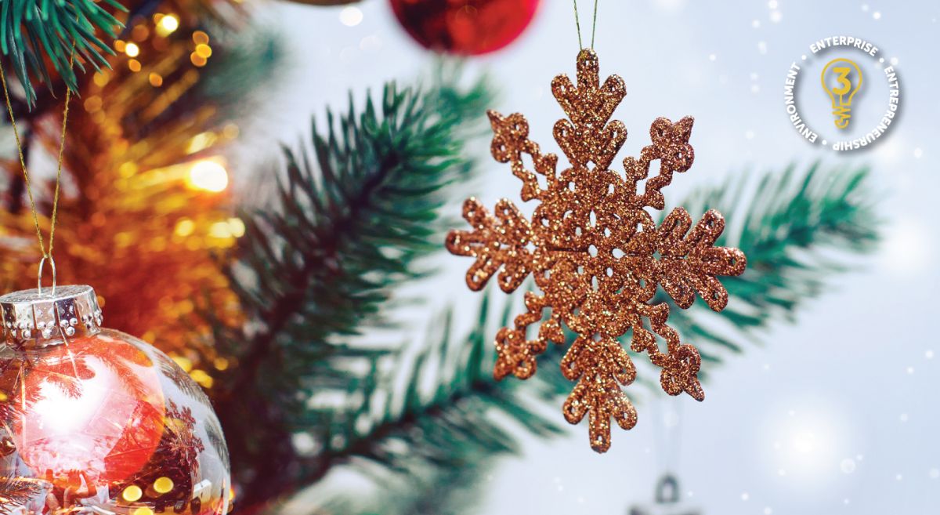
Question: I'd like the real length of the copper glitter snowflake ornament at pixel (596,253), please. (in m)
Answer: Around 0.094 m, longest side.

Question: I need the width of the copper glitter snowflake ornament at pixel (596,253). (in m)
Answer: It measures about 0.063 m.

